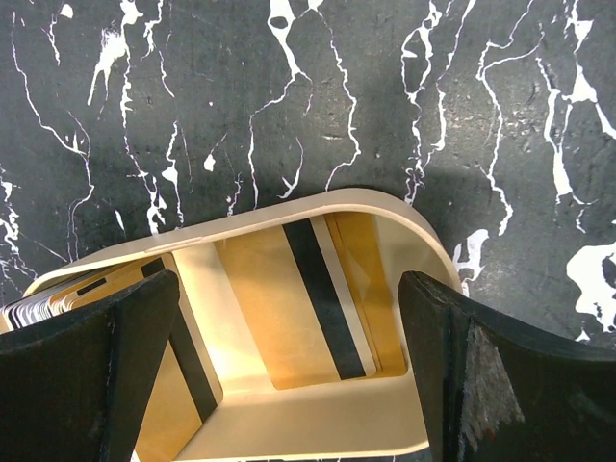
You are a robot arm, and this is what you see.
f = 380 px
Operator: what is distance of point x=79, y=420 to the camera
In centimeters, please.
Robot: Approx. 8.1 centimeters
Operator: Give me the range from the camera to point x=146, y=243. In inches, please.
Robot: Approx. 6.4 inches
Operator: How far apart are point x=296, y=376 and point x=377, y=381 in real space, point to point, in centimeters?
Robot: Approx. 4.0 centimeters
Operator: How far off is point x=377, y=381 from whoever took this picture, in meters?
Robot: Approx. 0.178 meters
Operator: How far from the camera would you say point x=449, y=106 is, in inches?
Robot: Approx. 5.7 inches
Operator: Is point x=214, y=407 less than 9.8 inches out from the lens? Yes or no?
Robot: Yes
